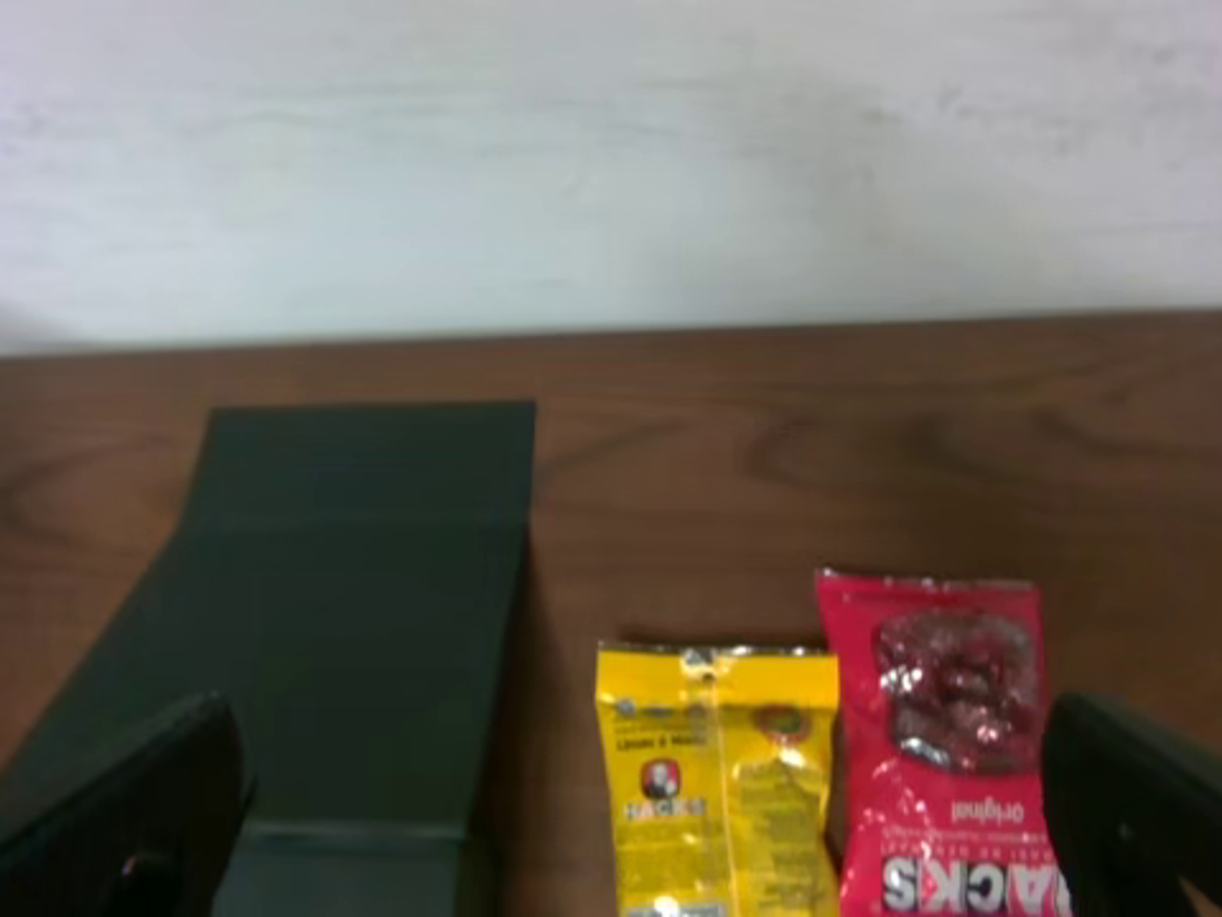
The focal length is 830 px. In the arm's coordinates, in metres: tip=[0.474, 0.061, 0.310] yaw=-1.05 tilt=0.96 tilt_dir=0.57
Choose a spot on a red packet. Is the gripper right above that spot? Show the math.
Red packet: at (933, 640)
Where the gripper would land: (680, 887)
Offset right in the picture ≈ 0.120 m
Offset up in the picture ≈ 0.103 m
Picture right, in the arm's axes = (cos(yaw), sin(yaw)) = (cos(-1.05), sin(-1.05)) = (0.498, -0.867)
Picture up, in the arm's axes = (-sin(yaw), cos(yaw)) = (0.867, 0.498)
Move = offset right × picture right + offset up × picture up = 0.120 × (0.498, -0.867) + 0.103 × (0.867, 0.498) = (0.149, -0.053) m
Target = tip + move = (0.474, 0.061) + (0.149, -0.053) = (0.623, 0.008) m
Distance to move = √(0.149² + (-0.053)²) = 0.158 m
Lined up (within 0.02 m)? 0.158 ≥ 0.02, so no
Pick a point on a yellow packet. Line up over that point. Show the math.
Yellow packet: at (714, 714)
Where the gripper would land: (680, 887)
Offset right in the picture ≈ 0.017 m
Offset up in the picture ≈ 0.071 m
Picture right, in the arm's axes = (cos(yaw), sin(yaw)) = (cos(-1.05), sin(-1.05)) = (0.498, -0.867)
Picture up, in the arm's axes = (-sin(yaw), cos(yaw)) = (0.867, 0.498)
Move = offset right × picture right + offset up × picture up = 0.017 × (0.498, -0.867) + 0.071 × (0.867, 0.498) = (0.070, 0.021) m
Target = tip + move = (0.474, 0.061) + (0.070, 0.021) = (0.544, 0.082) m
Distance to move = √(0.070² + 0.021²) = 0.073 m
Lined up before moving (within 0.02 m)? 0.073 ≥ 0.02, so no
